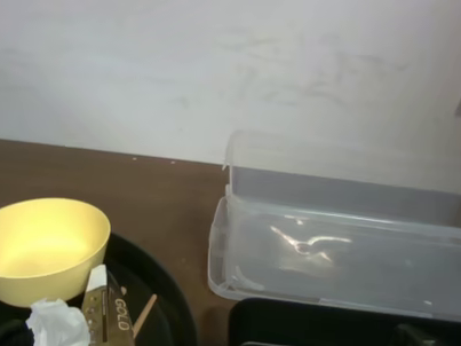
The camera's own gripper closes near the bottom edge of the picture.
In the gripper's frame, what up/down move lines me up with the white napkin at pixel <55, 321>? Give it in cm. The gripper should go 8.3 cm down.
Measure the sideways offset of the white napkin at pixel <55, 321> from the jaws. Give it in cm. Maybe 9.2 cm to the left.
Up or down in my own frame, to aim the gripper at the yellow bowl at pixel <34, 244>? The gripper should go down.
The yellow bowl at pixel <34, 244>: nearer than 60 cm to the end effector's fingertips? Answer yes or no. Yes.
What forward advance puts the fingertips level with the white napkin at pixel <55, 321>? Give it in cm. 9.9 cm ahead.
